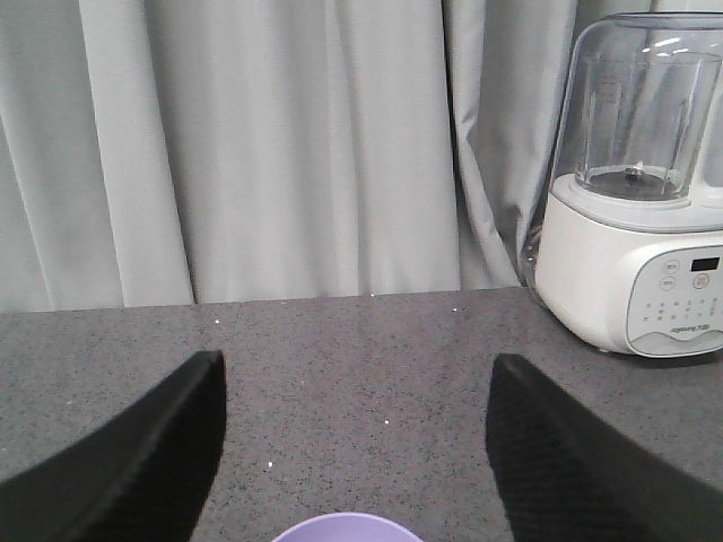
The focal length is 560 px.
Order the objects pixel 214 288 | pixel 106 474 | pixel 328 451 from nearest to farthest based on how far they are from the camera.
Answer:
pixel 106 474 < pixel 328 451 < pixel 214 288

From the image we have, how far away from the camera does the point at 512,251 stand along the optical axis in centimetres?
81.6

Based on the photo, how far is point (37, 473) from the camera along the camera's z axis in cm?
7.2

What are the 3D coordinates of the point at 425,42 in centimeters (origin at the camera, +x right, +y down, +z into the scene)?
(7.6, -24.9, 66.9)

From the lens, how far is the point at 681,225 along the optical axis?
1.897ft

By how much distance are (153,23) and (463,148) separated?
0.40 metres

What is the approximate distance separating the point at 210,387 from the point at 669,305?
602mm

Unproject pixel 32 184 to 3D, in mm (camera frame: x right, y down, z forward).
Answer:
(-402, -84, 698)

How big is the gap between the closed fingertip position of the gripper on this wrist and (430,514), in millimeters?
397

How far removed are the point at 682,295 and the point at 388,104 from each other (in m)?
0.40

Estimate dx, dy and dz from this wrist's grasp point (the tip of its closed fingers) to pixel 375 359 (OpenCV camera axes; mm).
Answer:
(17, 96, 545)

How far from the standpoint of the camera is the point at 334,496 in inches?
19.07

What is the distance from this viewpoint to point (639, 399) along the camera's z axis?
0.59 m

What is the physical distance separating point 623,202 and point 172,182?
20.79 inches

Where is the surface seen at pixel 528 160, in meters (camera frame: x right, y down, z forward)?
(0.228, -0.126, 0.772)

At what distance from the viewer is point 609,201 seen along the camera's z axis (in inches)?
24.29

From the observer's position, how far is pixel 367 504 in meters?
0.48

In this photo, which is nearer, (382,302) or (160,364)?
(160,364)

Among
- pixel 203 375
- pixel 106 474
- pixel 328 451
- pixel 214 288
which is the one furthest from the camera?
pixel 214 288

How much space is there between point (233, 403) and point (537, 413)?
546 mm

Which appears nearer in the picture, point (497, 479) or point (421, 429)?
point (497, 479)

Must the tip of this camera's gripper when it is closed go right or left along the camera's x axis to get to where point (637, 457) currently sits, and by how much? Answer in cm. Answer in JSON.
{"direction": "right", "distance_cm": 3.9}

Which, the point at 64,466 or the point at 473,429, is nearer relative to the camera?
the point at 64,466

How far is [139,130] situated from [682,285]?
2.059 ft

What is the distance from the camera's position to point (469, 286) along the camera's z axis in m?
0.82

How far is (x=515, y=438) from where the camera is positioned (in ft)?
0.34

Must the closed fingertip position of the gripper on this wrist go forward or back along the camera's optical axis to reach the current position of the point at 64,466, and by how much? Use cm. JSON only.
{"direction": "back", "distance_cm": 4.6}
